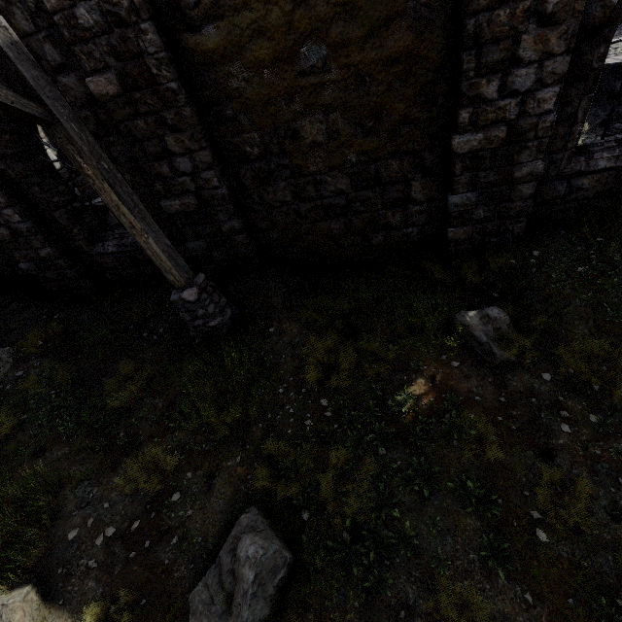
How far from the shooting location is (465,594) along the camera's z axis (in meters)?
3.22

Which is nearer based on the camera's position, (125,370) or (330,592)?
(330,592)

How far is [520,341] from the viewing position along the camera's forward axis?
15.9ft

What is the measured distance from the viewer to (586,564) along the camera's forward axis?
320 cm

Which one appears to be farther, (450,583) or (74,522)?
(74,522)

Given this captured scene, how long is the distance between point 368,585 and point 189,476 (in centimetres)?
276

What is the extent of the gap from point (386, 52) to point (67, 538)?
25.4 ft

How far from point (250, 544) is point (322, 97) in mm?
6180

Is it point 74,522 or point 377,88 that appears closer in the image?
point 74,522

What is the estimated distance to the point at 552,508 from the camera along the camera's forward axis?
3.53 metres

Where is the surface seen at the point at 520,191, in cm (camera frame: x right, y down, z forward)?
(354, -201, 525)

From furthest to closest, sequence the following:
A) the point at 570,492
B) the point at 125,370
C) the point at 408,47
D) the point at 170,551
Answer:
the point at 125,370
the point at 408,47
the point at 170,551
the point at 570,492

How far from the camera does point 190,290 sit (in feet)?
17.6

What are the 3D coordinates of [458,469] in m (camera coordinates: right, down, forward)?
(1.92, 2.07, 4.05)

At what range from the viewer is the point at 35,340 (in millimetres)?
6848

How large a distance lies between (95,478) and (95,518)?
58 centimetres

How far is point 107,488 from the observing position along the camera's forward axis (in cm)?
446

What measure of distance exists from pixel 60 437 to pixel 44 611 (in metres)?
2.36

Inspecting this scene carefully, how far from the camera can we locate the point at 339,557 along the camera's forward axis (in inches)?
139

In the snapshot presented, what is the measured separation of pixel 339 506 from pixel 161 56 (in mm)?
6573

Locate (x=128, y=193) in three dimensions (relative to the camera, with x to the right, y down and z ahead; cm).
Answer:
(-258, -166, 441)

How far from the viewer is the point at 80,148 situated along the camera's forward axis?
382 centimetres

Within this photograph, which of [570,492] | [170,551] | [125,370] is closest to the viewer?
[570,492]
